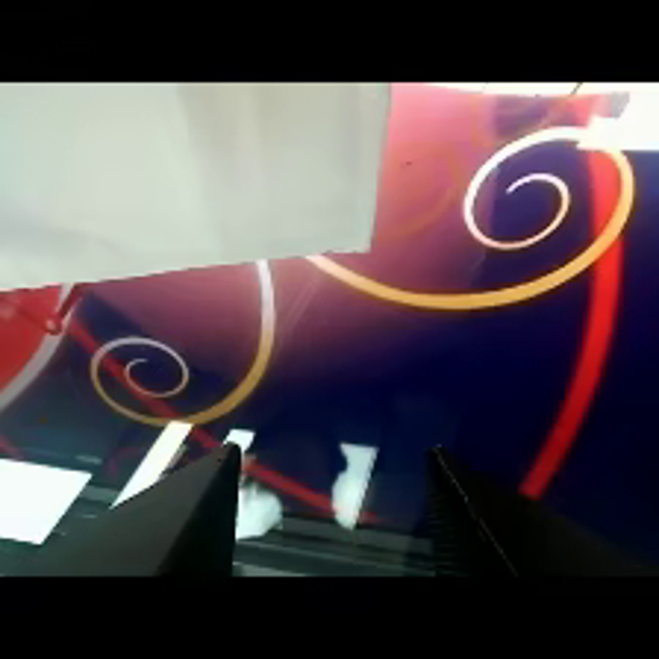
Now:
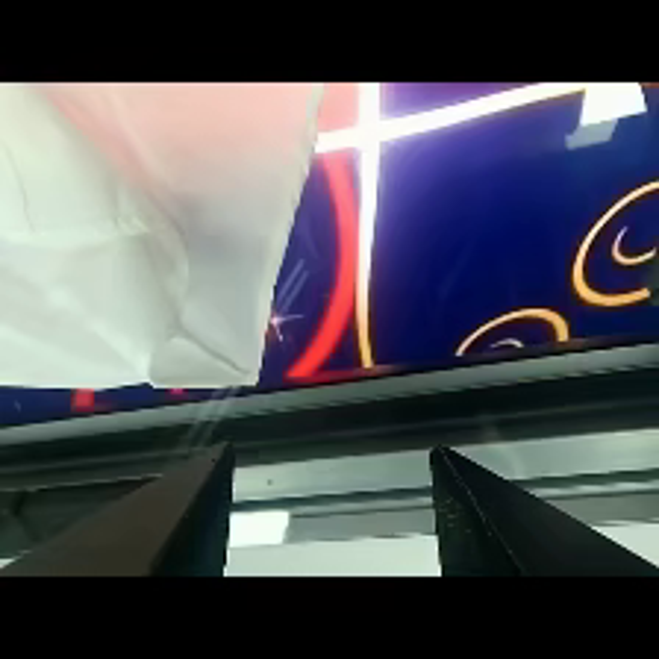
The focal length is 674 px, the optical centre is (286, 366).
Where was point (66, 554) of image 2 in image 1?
on the gripper
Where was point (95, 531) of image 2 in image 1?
on the gripper
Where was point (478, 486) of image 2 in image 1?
on the gripper
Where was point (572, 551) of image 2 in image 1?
on the gripper
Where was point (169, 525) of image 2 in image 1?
on the gripper
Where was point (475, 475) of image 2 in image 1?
on the gripper
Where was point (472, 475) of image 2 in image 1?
on the gripper
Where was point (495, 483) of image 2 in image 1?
on the gripper
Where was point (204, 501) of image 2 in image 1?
on the gripper
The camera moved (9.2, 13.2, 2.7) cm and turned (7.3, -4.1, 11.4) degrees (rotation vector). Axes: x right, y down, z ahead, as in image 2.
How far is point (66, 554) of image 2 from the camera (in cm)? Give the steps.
In image 1: it moves with the camera, so can't triangulate
Depth ≈ 10.5 cm
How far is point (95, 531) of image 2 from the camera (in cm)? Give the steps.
In image 1: it moves with the camera, so can't triangulate
Depth ≈ 11.4 cm
